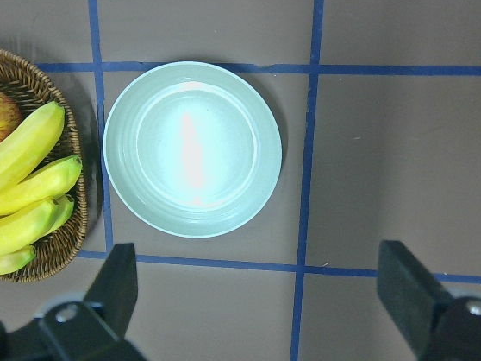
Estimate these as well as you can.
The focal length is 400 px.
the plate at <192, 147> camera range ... 45.7 centimeters
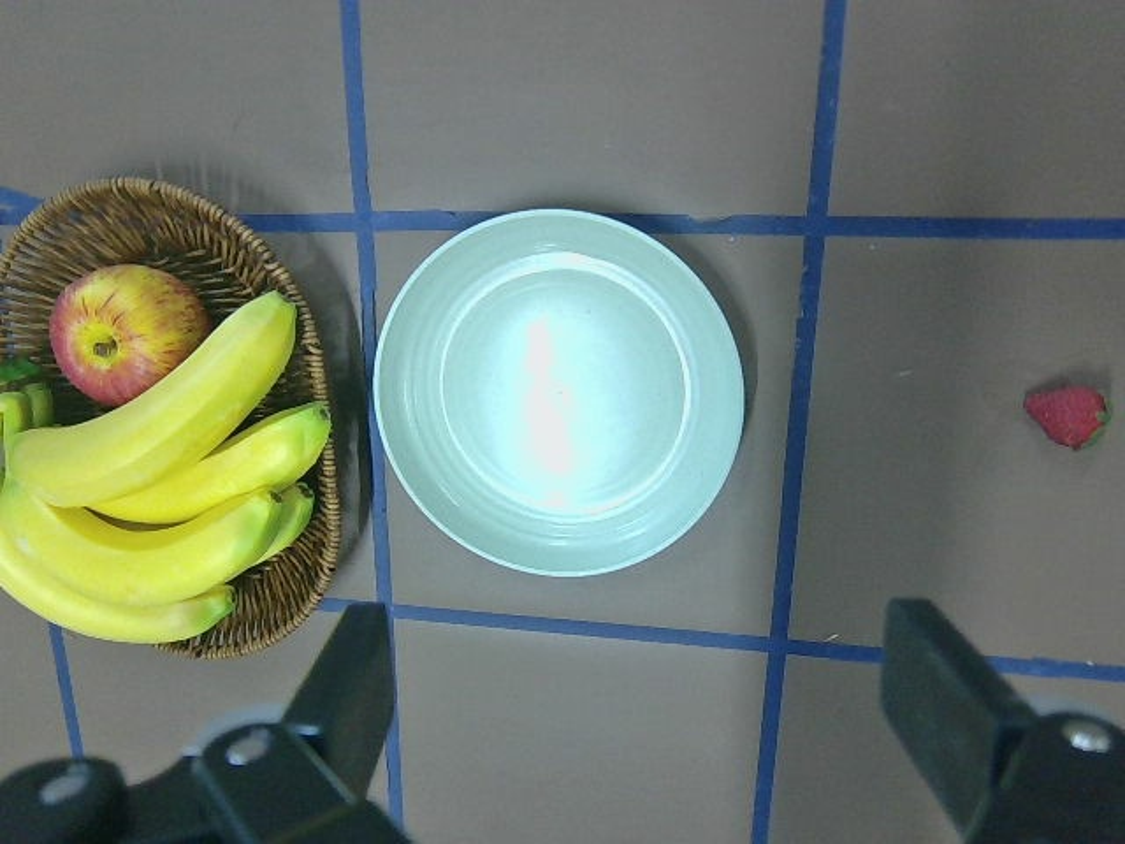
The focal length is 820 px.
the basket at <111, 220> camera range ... 44.5 centimeters
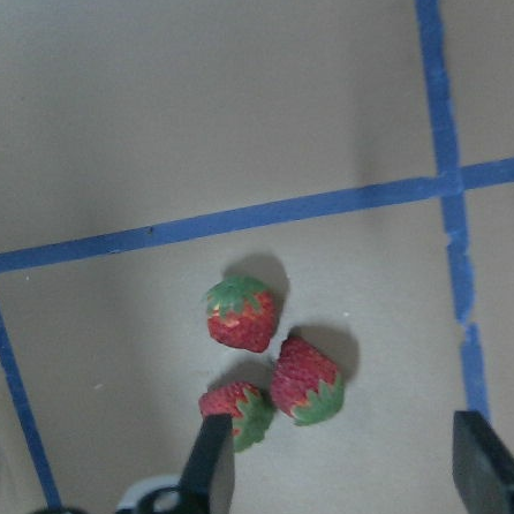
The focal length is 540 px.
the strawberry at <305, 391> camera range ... 22.6 centimeters
